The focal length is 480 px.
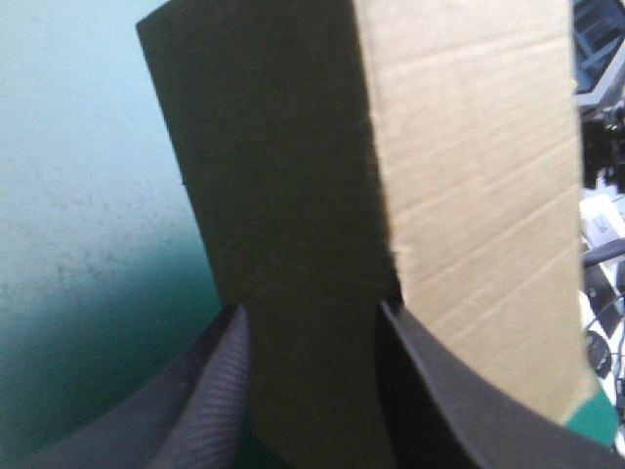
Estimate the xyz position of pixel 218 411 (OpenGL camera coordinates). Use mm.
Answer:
(-16, -36, -87)

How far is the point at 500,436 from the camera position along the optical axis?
6.5 centimetres

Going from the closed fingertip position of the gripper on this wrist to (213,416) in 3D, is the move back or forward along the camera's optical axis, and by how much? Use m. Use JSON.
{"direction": "back", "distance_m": 0.036}

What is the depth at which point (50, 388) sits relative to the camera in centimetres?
28.6

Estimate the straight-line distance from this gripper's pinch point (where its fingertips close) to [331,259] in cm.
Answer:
2.6

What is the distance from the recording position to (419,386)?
0.273 ft

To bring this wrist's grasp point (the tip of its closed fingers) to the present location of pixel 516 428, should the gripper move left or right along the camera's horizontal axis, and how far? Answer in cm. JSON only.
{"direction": "right", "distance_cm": 2.7}

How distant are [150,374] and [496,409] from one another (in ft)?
0.975

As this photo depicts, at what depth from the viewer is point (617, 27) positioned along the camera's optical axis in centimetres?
358.0

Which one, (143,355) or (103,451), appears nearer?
(103,451)

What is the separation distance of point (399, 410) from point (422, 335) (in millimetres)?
16

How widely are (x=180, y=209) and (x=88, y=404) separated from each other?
16.0cm

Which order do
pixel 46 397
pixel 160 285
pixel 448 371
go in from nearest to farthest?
pixel 448 371, pixel 46 397, pixel 160 285

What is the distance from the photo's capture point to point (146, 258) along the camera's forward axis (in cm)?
36.2

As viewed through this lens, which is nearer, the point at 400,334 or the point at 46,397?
the point at 400,334

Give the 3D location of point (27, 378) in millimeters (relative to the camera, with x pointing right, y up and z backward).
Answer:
(-162, -97, -281)

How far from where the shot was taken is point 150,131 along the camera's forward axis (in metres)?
0.419

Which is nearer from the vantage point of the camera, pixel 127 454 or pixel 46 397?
pixel 127 454

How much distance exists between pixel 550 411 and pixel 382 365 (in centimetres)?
11.9

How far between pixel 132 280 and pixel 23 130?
13.3 cm

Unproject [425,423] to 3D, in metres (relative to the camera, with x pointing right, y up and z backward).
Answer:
(0.019, -0.035, -0.080)

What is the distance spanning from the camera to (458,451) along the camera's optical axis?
0.062 metres

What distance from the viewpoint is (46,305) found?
12.02 inches

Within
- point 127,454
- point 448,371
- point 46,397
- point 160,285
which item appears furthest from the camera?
point 160,285

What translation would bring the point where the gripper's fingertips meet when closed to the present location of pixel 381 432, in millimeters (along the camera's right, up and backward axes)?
(20, -35, -26)

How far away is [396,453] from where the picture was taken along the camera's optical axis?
102 mm
